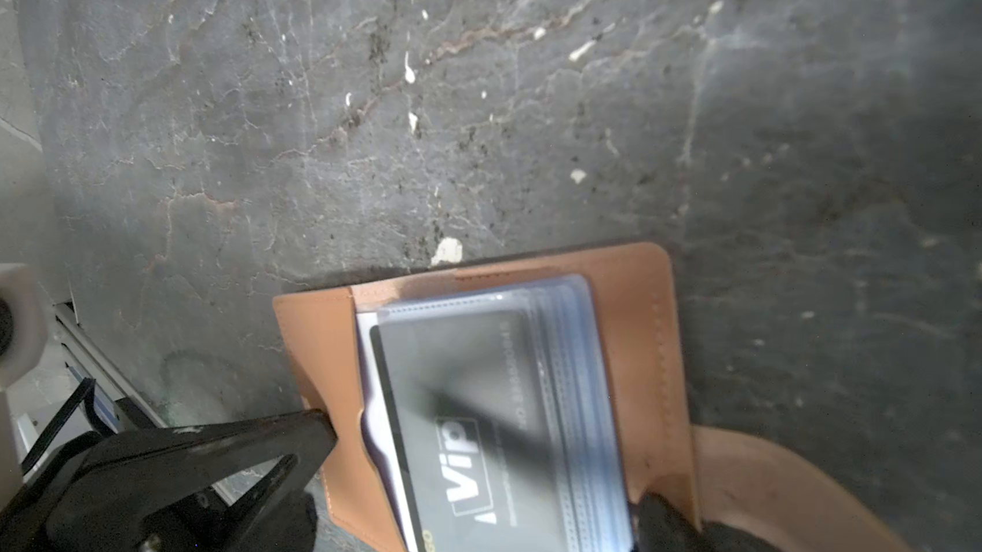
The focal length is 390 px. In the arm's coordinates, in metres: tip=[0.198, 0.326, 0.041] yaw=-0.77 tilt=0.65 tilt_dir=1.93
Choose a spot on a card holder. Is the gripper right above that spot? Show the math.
Card holder: pixel (629, 274)
Spot straight below the gripper: (502, 475)
Error right in the picture ≈ 0.026 m
Error up in the picture ≈ 0.053 m
Picture right, in the arm's axes = (cos(yaw), sin(yaw)) = (cos(-0.77), sin(-0.77)) = (0.718, -0.696)
Picture up, in the arm's axes = (-sin(yaw), cos(yaw)) = (0.696, 0.718)
Move = error right · picture right + error up · picture up = 0.026 · (0.718, -0.696) + 0.053 · (0.696, 0.718) = (0.056, 0.020) m
Goal = tip + move = (0.198, 0.326) + (0.056, 0.020) = (0.254, 0.346) m
Distance to move = √(0.056² + 0.020²) = 0.059 m
Lined up (within 0.02 m)? 0.059 ≥ 0.02, so no
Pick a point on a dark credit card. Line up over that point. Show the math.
Dark credit card: pixel (459, 370)
Spot straight below the gripper: (502, 475)
Error right in the picture ≈ -0.013 m
Error up in the picture ≈ 0.026 m
Picture right, in the arm's axes = (cos(yaw), sin(yaw)) = (cos(-0.77), sin(-0.77)) = (0.718, -0.696)
Picture up, in the arm's axes = (-sin(yaw), cos(yaw)) = (0.696, 0.718)
Move = error right · picture right + error up · picture up = -0.013 · (0.718, -0.696) + 0.026 · (0.696, 0.718) = (0.009, 0.028) m
Goal = tip + move = (0.198, 0.326) + (0.009, 0.028) = (0.207, 0.354) m
Distance to move = √(0.009² + 0.028²) = 0.029 m
Lined up before moving (within 0.02 m)? 0.029 ≥ 0.02, so no
